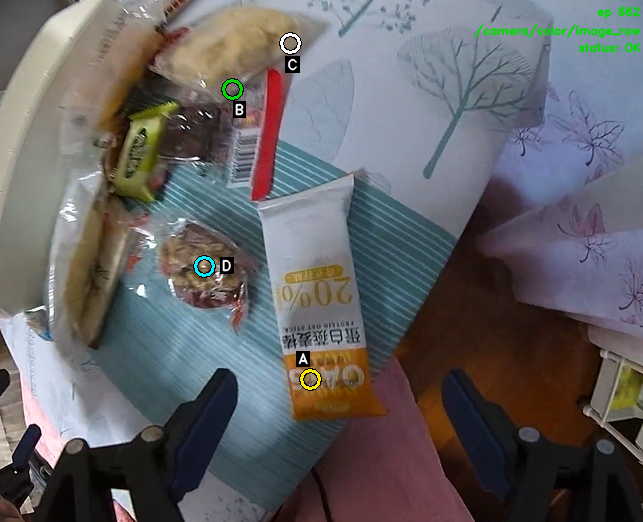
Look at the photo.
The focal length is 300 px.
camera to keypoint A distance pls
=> 6 inches.
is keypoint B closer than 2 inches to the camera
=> No.
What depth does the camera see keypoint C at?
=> 6 inches.
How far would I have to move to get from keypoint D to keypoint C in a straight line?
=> 5 inches.
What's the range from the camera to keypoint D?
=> 6 inches.
